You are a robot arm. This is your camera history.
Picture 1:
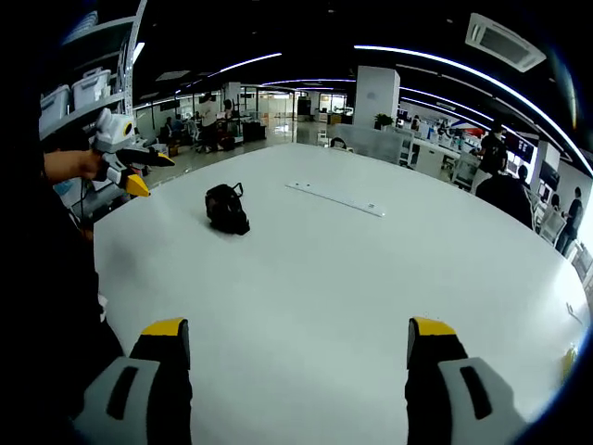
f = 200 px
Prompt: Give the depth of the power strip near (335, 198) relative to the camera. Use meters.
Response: 0.514m

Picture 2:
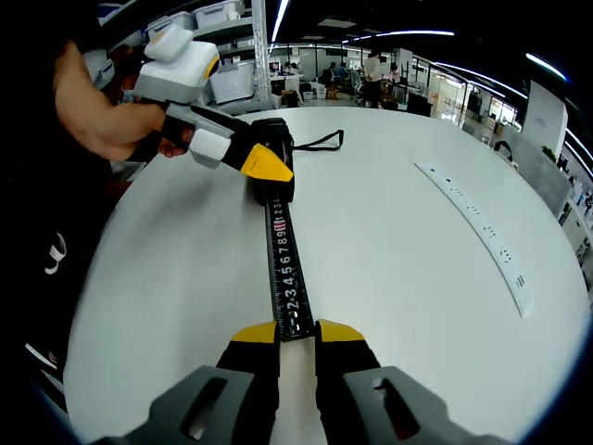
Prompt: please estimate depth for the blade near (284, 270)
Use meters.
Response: 0.146m

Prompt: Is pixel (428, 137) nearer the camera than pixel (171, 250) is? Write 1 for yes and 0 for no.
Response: 0

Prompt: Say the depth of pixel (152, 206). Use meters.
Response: 0.235m

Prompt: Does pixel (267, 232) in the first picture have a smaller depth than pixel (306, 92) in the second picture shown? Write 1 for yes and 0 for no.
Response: 1

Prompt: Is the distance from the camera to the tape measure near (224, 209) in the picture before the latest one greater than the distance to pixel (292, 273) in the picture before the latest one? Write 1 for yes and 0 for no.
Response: 1

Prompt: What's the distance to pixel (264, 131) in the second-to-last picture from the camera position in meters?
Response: 4.853m

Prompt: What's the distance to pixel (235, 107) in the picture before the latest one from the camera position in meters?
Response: 4.463m

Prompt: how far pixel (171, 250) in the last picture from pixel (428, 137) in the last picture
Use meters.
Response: 0.601m

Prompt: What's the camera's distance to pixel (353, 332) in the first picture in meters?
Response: 0.217m

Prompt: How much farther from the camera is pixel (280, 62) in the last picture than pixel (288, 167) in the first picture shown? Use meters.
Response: 3.237m

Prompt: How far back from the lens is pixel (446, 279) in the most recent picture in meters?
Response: 0.141m

